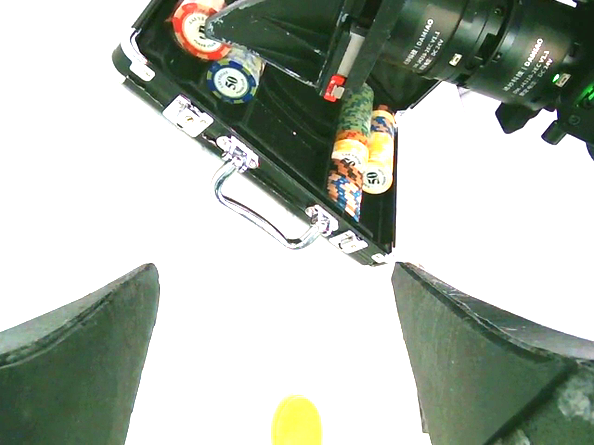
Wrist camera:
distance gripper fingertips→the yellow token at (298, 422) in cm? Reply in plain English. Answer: 19.6 cm away.
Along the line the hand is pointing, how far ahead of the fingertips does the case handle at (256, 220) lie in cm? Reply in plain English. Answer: The case handle at (256, 220): 12.3 cm.
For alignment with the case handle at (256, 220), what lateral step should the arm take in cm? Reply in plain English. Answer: From here, 1.7 cm to the left.
